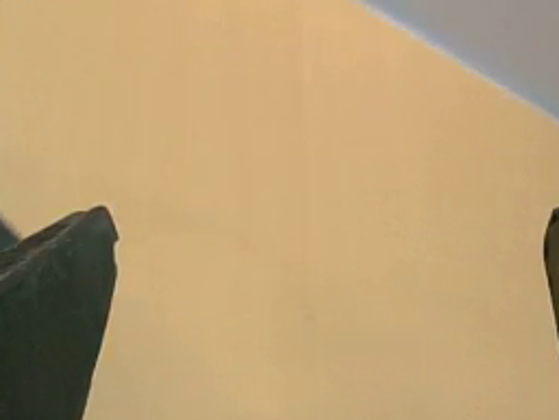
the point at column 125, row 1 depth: 50 cm
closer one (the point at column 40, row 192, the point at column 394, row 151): the point at column 40, row 192
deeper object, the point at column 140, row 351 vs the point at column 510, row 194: the point at column 510, row 194
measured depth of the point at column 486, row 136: 70 cm
